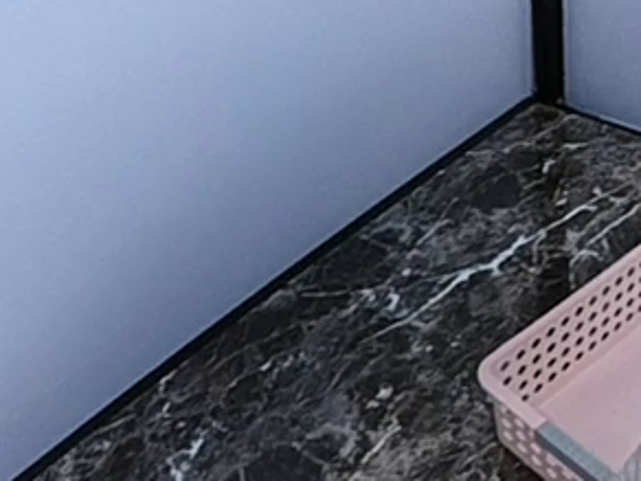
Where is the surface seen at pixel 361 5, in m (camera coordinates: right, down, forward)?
(0.036, -0.228, 0.709)

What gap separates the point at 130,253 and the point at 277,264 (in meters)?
0.169

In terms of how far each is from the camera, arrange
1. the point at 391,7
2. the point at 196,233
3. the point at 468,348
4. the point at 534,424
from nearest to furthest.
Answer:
the point at 534,424 < the point at 468,348 < the point at 196,233 < the point at 391,7

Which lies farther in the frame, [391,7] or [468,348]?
[391,7]

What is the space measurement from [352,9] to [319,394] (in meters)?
0.361

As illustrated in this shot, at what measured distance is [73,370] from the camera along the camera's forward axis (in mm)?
629

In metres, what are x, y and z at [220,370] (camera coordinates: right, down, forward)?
(-0.088, 0.112, 0.648)

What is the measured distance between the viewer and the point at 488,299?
648 millimetres

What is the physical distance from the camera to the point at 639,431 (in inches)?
19.70

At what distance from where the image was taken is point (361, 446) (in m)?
0.553

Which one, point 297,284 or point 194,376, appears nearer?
point 194,376

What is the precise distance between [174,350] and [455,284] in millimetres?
270

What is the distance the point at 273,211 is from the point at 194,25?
204 mm

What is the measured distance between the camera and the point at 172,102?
0.612 metres

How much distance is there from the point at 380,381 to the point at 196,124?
0.870ft

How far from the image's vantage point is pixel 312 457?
0.554 metres

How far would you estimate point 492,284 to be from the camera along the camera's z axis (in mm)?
662

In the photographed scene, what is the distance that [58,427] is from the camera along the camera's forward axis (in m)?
0.634

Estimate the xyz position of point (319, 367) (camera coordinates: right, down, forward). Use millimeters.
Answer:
(-2, 107, 628)

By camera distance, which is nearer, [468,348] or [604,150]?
[468,348]

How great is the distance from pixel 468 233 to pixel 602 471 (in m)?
0.359

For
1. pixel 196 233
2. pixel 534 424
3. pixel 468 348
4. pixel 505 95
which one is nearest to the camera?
pixel 534 424

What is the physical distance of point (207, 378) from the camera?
64.3 centimetres
